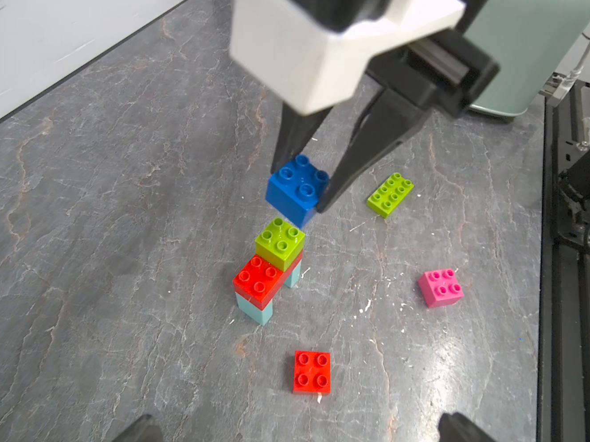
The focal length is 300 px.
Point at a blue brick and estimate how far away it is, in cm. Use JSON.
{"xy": [297, 184], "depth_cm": 18.5}
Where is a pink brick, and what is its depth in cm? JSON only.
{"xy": [439, 283], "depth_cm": 31.0}
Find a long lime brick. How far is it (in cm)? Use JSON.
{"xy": [397, 187], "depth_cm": 38.6}
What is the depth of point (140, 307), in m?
0.293
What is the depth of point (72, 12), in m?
0.466
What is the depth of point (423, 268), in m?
0.341
